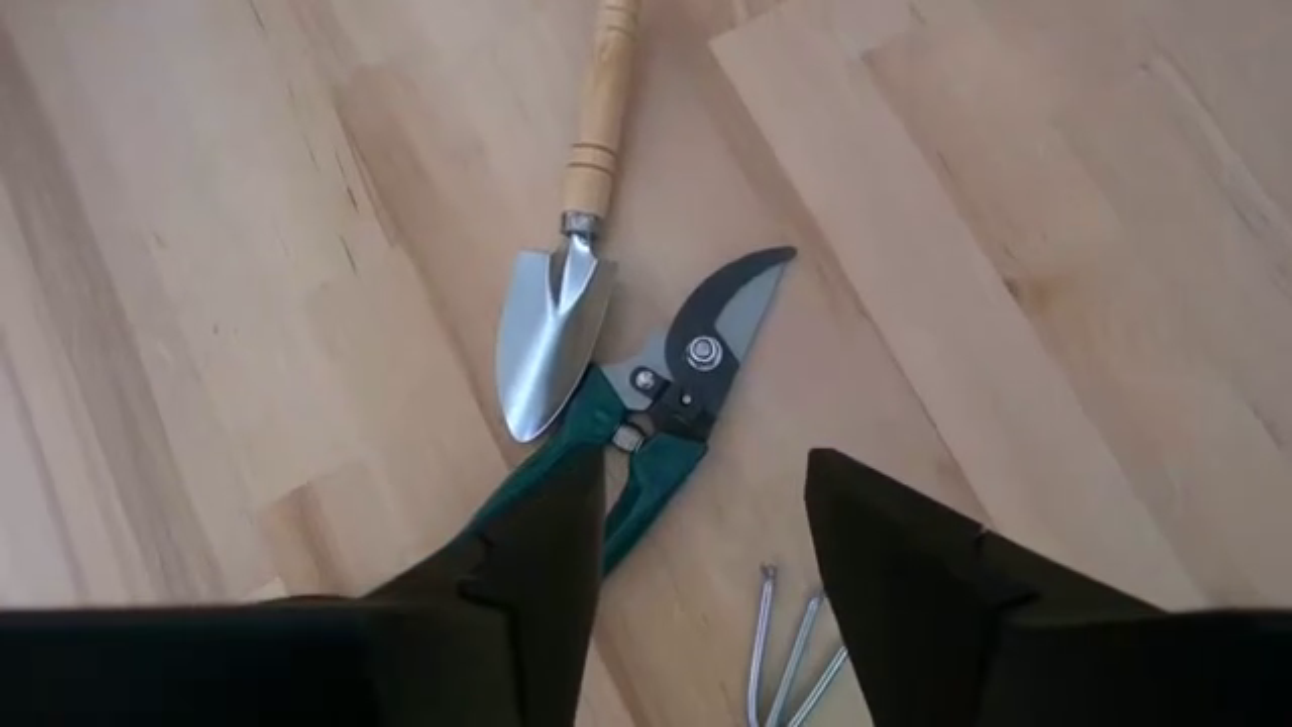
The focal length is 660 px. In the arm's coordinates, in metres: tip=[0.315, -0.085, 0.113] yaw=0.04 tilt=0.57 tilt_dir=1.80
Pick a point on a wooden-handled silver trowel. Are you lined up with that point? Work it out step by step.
Wooden-handled silver trowel: pixel (568, 285)
Going straight down, the gripper lands at: (726, 496)
Offset right in the image ≈ -0.053 m
Offset up in the image ≈ 0.074 m
Image right, in the arm's axes = (cos(yaw), sin(yaw)) = (cos(0.04), sin(0.04)) = (0.999, 0.040)
Image up, in the arm's axes = (-sin(yaw), cos(yaw)) = (-0.040, 0.999)
Move = offset right · image right + offset up · image up = -0.053 · (0.999, 0.040) + 0.074 · (-0.040, 0.999) = (-0.056, 0.072) m
New position = tip + move = (0.315, -0.085) + (-0.056, 0.072) = (0.259, -0.013) m
Distance to move = √((-0.056)² + 0.072²) = 0.091 m
Lined up (within 0.02 m)? 0.091 ≥ 0.02, so no
